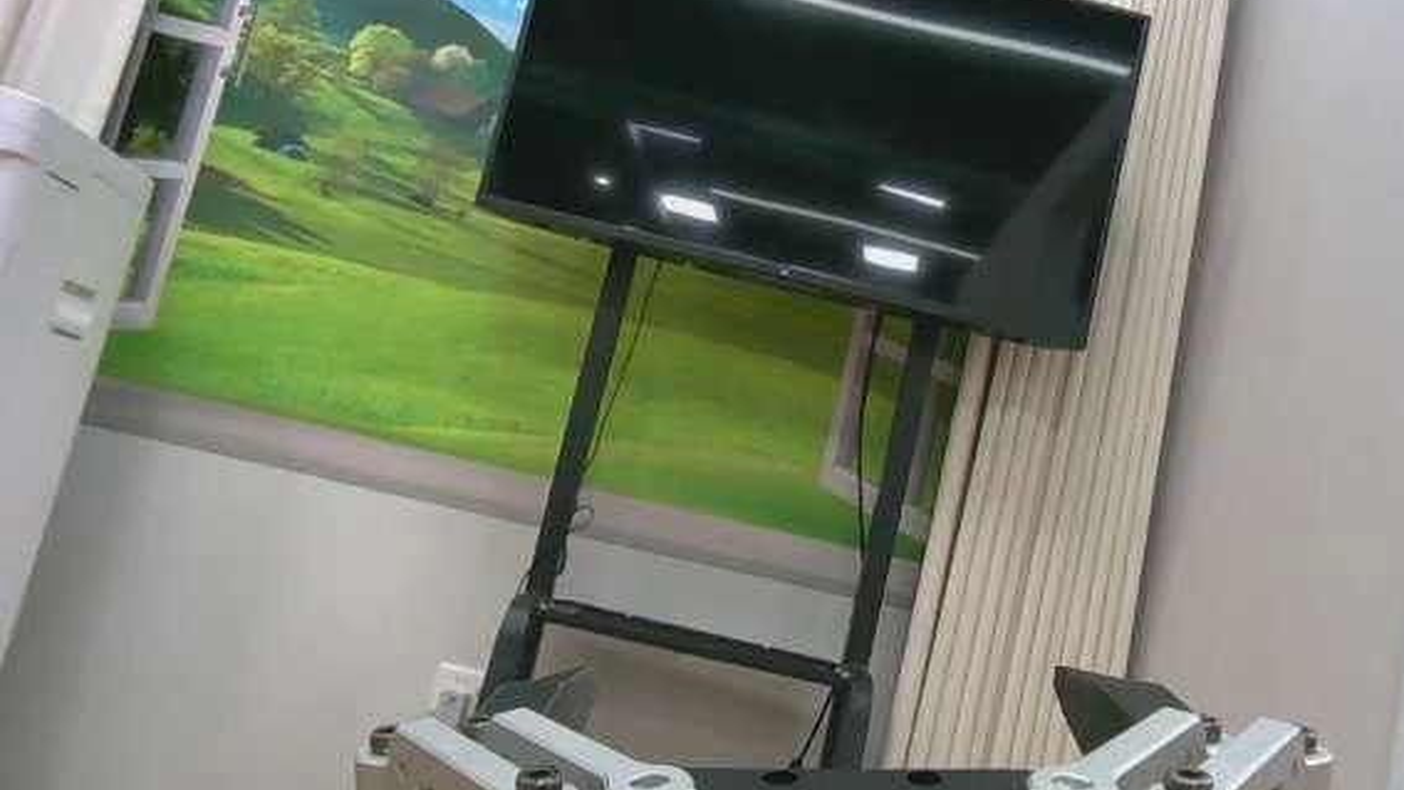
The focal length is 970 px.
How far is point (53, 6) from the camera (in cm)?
147.1
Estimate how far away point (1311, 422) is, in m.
1.303
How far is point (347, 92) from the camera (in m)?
1.673
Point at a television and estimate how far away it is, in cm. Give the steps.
Pixel: (788, 107)
Opposite edges: (522, 40), (1115, 189)
Span in pixels = √((1115 - 522)² + (189 - 40)²) = 611 px
Actual span ≈ 93.9 cm
Distance from the camera = focal length · actual span / span in pixels = 970 · 93.9 / 611 = 149.1 cm
